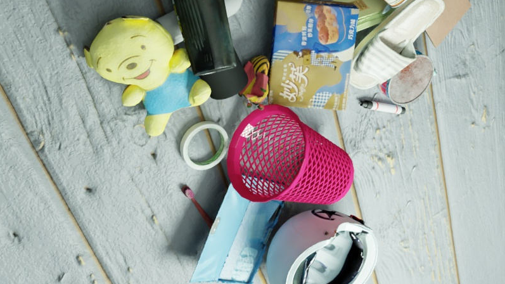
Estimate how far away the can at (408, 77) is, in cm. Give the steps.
Edge pixels: (389, 99), (430, 60)
Physical size: about 13.0 cm
Apparent size = sqrt((430 - 389)^2 + (99 - 60)^2) = 57 px
Focal length: about 580 px
Depth = focal length * physical size / apparent size = 580 * 13.0 / 57 = 132.3 cm
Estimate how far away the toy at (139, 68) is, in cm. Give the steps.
Edge pixels: (106, 23), (181, 108)
Physical size: about 18.8 cm
Apparent size = sqrt((181 - 106)^2 + (108 - 23)^2) = 113 px
Depth = focal length * physical size / apparent size = 580 * 18.8 / 113 = 96.5 cm
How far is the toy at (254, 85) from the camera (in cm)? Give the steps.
Edge pixels: (260, 55), (251, 106)
Physical size: about 9.7 cm
Apparent size = sqrt((260 - 251)^2 + (106 - 55)^2) = 52 px
Depth = focal length * physical size / apparent size = 580 * 9.7 / 52 = 108.2 cm
